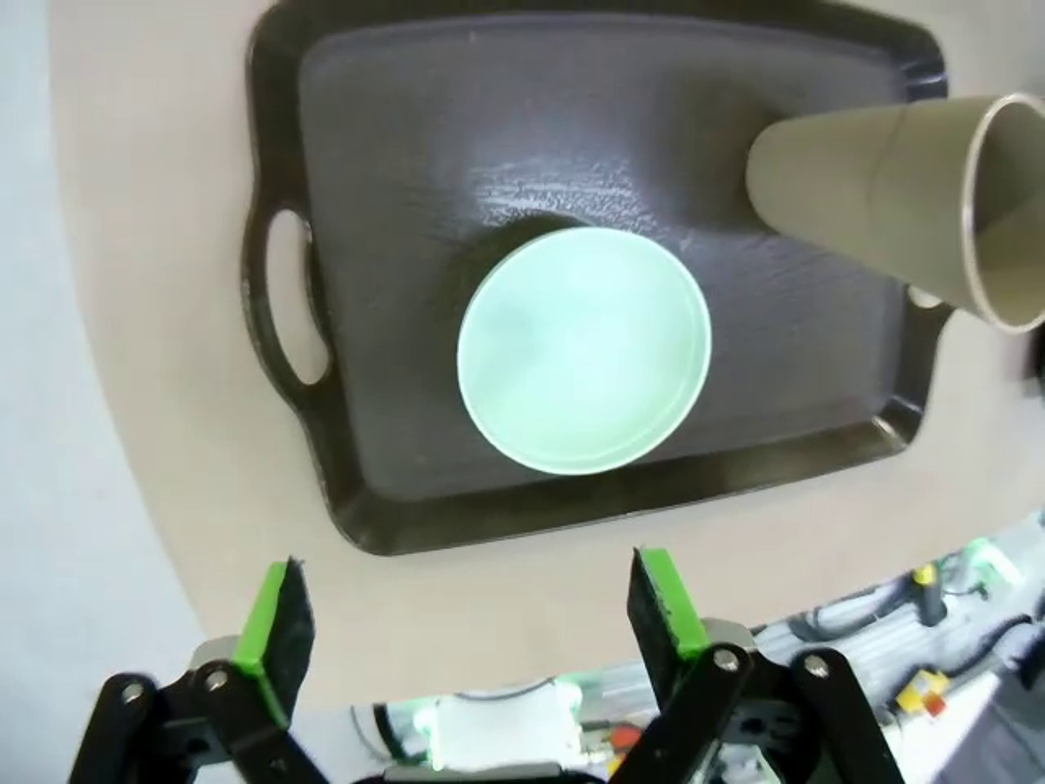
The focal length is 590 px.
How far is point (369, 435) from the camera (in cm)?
31.4
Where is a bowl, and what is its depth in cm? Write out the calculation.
Location: (583, 348)
Edge pixels: (456, 351), (711, 351)
Size in pixels = 711 - 456 = 255 px
Physical size: about 11.6 cm
Depth = focal length * physical size / size in pixels = 590 * 11.6 / 255 = 26.8 cm
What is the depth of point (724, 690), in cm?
9.1
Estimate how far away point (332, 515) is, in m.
0.31
